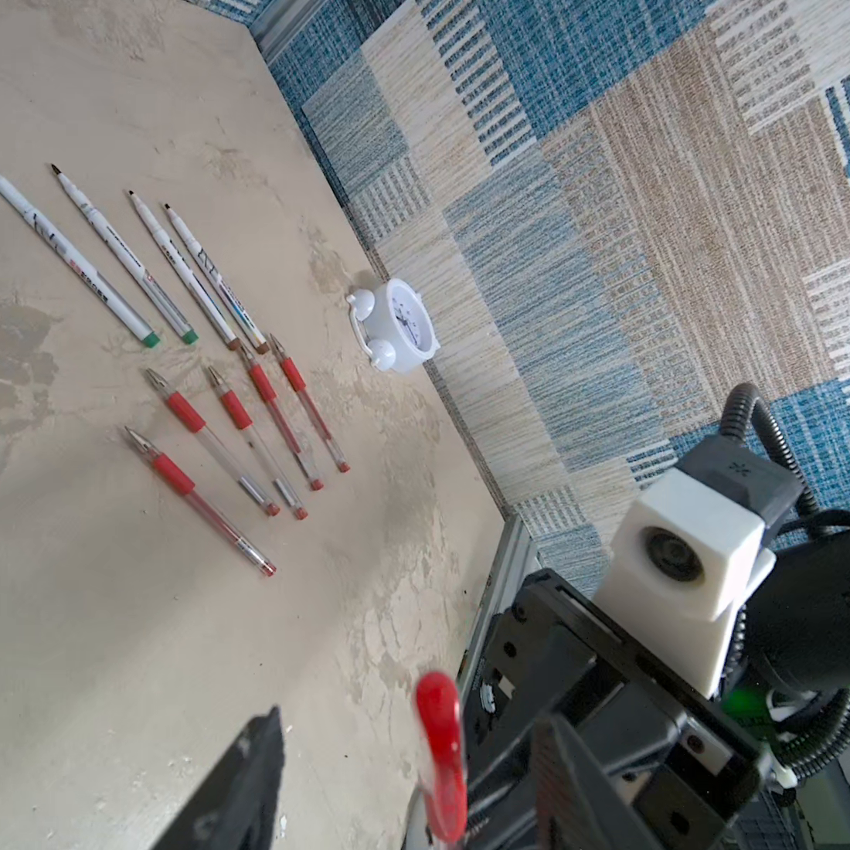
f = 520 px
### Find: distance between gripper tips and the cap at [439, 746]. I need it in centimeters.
1.1 cm

